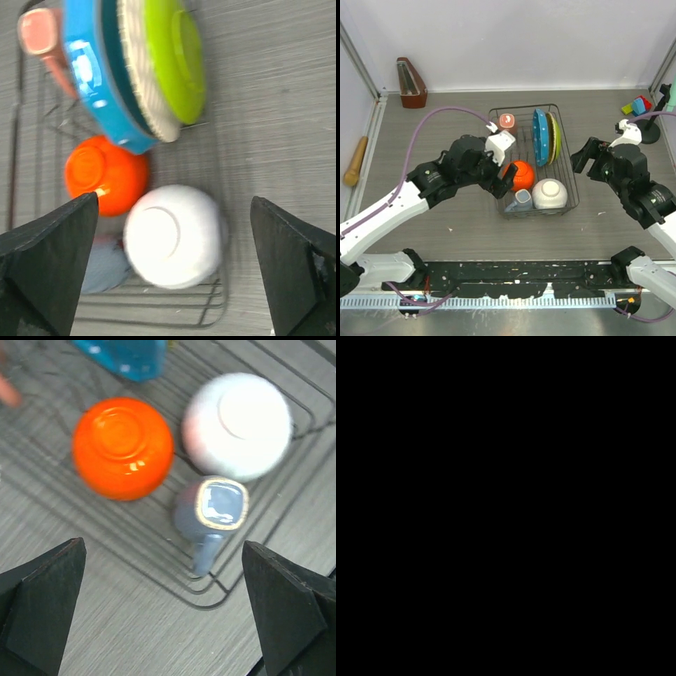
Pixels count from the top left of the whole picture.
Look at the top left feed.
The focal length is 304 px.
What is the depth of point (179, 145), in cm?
40.9
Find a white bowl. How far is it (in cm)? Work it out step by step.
Position in the image: (174, 234)
Edges: (174, 185), (174, 289)
Size in pixels = 289 - 185 = 104 px
Real size ≈ 10.8 cm
Distance = focal length × real size / size in pixels = 304 × 10.8 / 104 = 31.6 cm
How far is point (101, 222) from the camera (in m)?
0.433
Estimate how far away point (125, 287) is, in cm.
40.0
